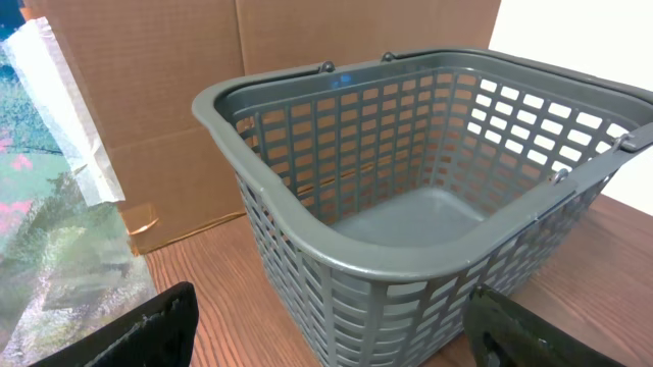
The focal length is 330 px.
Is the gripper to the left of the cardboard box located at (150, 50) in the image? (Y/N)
N

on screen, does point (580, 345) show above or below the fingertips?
below

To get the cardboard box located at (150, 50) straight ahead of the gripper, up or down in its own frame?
up

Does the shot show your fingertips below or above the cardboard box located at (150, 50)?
below

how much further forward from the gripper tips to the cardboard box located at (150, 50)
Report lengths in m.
0.343 m

